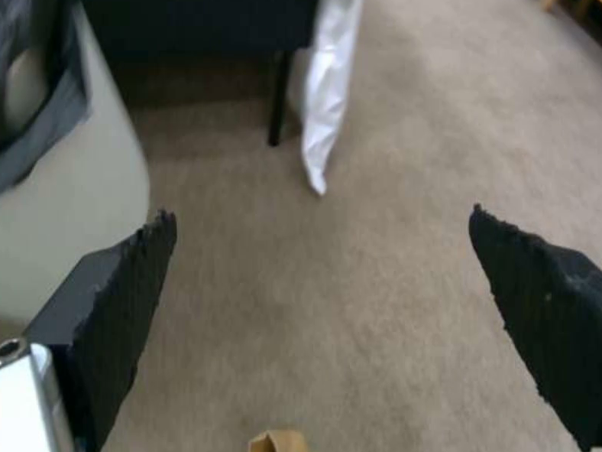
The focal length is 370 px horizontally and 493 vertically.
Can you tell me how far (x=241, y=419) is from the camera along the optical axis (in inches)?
20.81

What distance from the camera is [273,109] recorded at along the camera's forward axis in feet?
2.606

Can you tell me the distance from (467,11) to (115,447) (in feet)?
4.854

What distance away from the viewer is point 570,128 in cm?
112.8

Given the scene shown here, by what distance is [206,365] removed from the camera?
55.5 centimetres

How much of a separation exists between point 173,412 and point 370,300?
1.167 ft

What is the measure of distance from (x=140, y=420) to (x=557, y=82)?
1.431 metres

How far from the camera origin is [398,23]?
1218 millimetres

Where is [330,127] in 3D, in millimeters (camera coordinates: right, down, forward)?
(59, -146, 737)

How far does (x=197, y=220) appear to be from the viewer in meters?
0.678

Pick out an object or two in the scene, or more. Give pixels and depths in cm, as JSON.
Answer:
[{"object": "cardboard tray", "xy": [280, 449], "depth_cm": 46.3}]

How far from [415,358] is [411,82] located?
25.41 inches

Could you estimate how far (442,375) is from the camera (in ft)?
2.067

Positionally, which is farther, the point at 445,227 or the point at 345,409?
the point at 445,227

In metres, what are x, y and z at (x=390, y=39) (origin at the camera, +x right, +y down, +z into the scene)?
(0.276, -0.433, 1.154)

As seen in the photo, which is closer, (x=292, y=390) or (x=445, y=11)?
(x=292, y=390)

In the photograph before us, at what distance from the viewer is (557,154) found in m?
1.042

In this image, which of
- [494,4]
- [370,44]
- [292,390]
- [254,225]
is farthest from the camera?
[494,4]
